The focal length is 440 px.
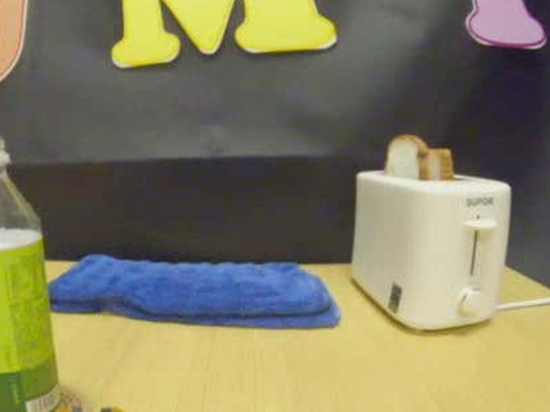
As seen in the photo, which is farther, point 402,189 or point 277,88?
point 277,88

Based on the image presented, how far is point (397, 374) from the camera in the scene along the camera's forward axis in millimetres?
338

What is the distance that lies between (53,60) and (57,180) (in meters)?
0.233

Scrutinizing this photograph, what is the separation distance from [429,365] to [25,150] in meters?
0.659

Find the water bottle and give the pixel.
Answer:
[0, 297]

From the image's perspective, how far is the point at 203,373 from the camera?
13.11 inches

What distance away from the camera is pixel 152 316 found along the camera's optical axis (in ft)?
1.464

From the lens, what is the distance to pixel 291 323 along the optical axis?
439mm

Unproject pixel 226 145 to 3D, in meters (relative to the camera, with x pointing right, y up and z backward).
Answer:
(-0.066, 0.096, -0.609)

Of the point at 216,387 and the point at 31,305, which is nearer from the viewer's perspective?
the point at 31,305

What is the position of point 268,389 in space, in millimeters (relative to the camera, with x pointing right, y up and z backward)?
(5, -158, -315)

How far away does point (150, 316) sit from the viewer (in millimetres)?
446

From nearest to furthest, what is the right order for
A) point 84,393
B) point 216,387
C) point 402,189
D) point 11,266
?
point 11,266, point 84,393, point 216,387, point 402,189

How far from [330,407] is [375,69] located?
0.485 m

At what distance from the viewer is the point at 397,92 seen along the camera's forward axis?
589 millimetres

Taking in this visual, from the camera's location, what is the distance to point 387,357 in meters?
0.371

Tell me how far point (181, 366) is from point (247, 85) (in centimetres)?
43.5

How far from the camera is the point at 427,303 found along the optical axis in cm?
41.1
